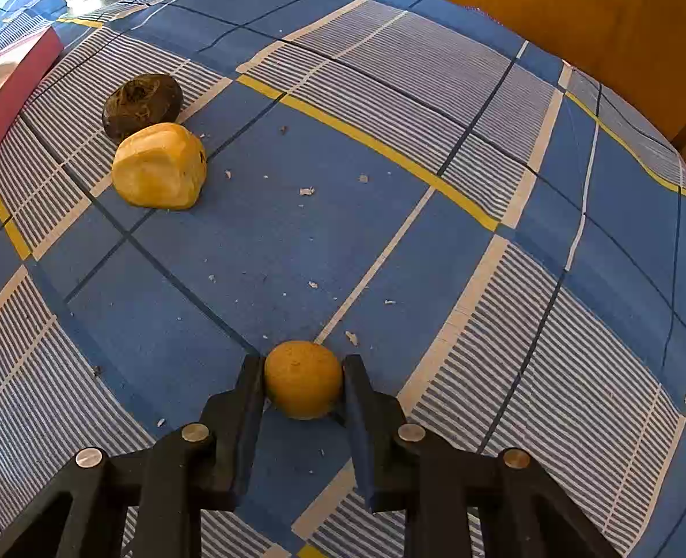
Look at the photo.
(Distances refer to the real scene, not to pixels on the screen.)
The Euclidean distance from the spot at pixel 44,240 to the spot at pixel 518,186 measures 0.243m.
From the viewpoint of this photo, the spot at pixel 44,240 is 0.129m away.
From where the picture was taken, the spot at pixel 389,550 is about 0.099m away.
